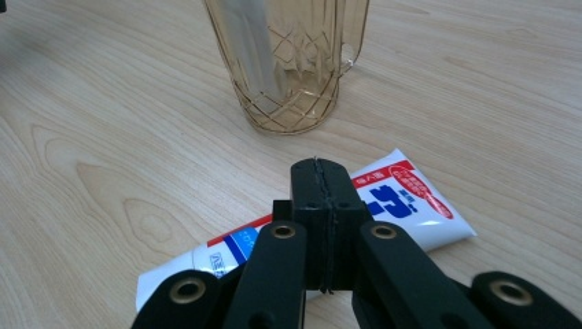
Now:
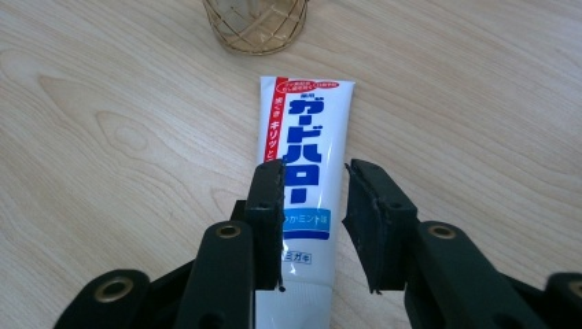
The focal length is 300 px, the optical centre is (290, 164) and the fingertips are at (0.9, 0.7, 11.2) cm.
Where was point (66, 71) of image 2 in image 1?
[103, 158]
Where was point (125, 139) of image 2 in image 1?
[150, 228]
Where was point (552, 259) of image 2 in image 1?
out of view
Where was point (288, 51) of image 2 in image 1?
[321, 129]
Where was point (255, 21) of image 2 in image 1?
[286, 103]
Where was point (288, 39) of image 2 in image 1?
[321, 117]
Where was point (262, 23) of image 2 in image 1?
[293, 104]
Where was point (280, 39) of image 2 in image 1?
[312, 118]
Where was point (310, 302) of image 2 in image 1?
out of view
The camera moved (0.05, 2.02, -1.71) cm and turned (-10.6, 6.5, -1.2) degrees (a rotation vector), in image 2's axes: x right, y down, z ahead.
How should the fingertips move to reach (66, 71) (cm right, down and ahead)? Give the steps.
Match in image 1: (103, 158)
Lens distortion: small
Without the rotation = (103, 158) rotated by (10.6, -6.5, 1.2) degrees = (47, 94)
Shift in y = 94 − 71 = 23 px
Pixels from centre = 94 − 164 = -70 px
Depth = (focal length × move down − pixels from centre × move ahead) ÷ shift = (300 × 2.02 − (-70) × (-1.71)) ÷ 23 = (606 − 119.7) ÷ 23 = 486.3 ÷ 23 = 21.1 cm
Right of the camera ≈ -16.0 cm
Down from the camera ≈ -6.6 cm
From the fingertips = (right, down, depth) − fingertips = (-16.0, -6.6, 21.1) − (0.9, 0.7, 11.2) = (-16.9, -7.3, 9.9) cm
Between the fingers? no
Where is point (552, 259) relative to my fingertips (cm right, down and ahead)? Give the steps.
Match in image 1: out of view, so can't triangulate
Depth by eye ≈ 15.7 cm
Right of the camera ≈ 13.9 cm
Down from the camera ≈ 5.1 cm
From the fingertips = (right, down, depth) − fingertips = (13.9, 5.1, 15.7) − (0.9, 0.7, 11.2) = (13.0, 4.4, 4.5) cm
Between the fingers? no
